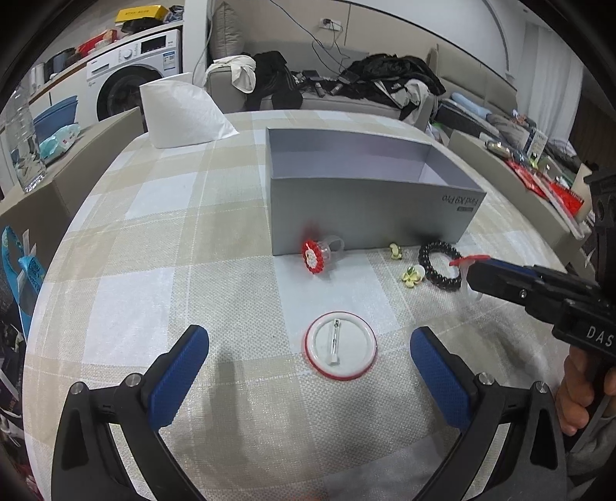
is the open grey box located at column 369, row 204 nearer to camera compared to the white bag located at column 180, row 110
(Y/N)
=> Y.
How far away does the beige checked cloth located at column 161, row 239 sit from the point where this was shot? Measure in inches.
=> 6.8 inches.
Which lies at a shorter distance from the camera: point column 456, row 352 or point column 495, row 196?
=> Point column 456, row 352.
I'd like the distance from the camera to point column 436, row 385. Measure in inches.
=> 2.8 inches.
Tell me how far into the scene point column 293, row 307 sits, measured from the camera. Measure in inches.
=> 5.7 inches.
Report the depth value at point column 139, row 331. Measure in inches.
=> 4.7 inches.
